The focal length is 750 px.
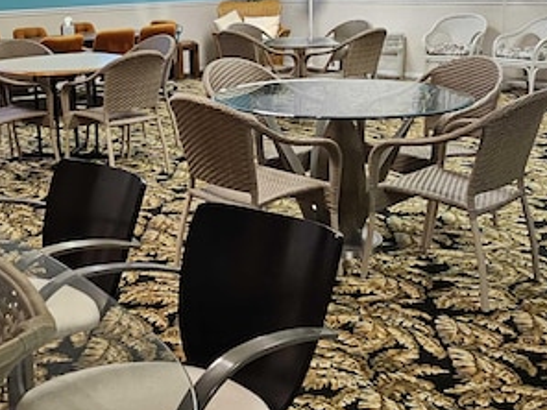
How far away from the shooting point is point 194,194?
333 centimetres

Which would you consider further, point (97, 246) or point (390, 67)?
point (390, 67)

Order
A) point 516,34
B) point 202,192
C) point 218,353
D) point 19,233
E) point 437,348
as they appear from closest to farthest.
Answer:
point 218,353 < point 437,348 < point 202,192 < point 19,233 < point 516,34

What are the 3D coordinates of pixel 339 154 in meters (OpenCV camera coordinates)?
(0.28, -0.22, 3.29)

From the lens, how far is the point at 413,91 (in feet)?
12.0

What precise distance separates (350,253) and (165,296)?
936 millimetres

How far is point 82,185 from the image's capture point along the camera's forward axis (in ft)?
6.97

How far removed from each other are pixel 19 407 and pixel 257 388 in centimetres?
57

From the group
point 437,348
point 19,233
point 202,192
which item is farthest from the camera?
point 19,233

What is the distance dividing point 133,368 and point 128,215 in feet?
2.14

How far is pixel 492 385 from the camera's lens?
258 centimetres

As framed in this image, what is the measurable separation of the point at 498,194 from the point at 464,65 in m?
1.04

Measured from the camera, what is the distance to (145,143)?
243 inches

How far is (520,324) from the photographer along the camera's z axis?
3.01 metres

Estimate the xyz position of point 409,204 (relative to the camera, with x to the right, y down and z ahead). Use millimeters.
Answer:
(796, -11, 4584)

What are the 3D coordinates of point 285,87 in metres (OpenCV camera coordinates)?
(0.06, -0.60, 3.81)

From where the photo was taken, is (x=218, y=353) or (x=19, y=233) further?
(x=19, y=233)

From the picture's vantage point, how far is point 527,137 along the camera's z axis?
3155 mm

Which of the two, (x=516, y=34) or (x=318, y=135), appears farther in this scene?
(x=516, y=34)

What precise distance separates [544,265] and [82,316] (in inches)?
103

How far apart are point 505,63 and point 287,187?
220 inches

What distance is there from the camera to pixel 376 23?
981 cm

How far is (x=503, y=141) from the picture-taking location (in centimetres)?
301
